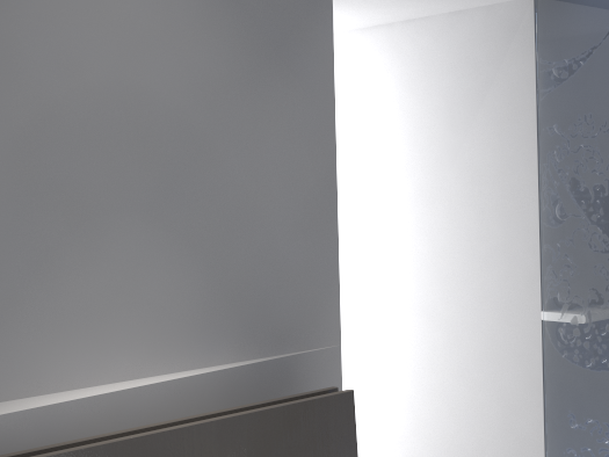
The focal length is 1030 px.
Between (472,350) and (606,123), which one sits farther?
(472,350)

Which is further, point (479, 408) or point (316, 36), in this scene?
point (479, 408)

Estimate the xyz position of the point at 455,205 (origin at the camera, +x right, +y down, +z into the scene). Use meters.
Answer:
(0.57, -0.08, 3.83)

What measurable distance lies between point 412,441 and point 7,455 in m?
2.22

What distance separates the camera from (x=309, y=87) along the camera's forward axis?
112 inches

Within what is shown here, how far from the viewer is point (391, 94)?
13.3ft

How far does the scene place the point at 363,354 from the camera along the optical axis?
4.24 m

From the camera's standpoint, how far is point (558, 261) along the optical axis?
3467 millimetres

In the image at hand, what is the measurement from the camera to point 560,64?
11.2ft

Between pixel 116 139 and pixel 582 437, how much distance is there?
1.92 m

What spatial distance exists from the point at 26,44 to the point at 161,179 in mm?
453

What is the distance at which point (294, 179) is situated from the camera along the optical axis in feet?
9.21

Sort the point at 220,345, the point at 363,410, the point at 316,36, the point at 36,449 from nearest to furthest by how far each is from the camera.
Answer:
the point at 36,449, the point at 220,345, the point at 316,36, the point at 363,410

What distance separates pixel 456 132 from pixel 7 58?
6.44ft

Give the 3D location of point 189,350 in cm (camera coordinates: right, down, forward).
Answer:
(-28, 30, 259)

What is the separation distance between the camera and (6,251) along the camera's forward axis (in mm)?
2272

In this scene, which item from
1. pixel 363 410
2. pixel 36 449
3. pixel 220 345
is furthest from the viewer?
pixel 363 410

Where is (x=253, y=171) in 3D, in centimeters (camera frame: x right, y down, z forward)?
(-13, -15, 271)

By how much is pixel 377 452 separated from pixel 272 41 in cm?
206

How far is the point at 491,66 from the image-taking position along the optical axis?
145 inches

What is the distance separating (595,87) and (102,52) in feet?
5.55

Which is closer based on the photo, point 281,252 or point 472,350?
point 281,252

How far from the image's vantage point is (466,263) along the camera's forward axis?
3.80 meters
